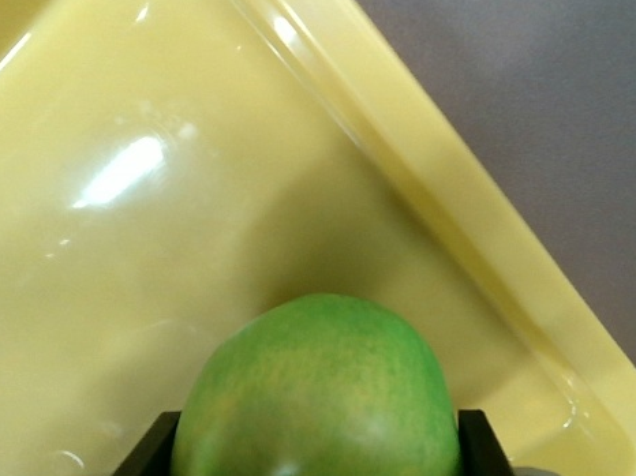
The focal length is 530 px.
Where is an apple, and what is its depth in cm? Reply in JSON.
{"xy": [318, 435], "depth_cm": 11.7}
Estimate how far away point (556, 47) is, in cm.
14.7
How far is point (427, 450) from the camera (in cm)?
12.3
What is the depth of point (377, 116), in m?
0.124
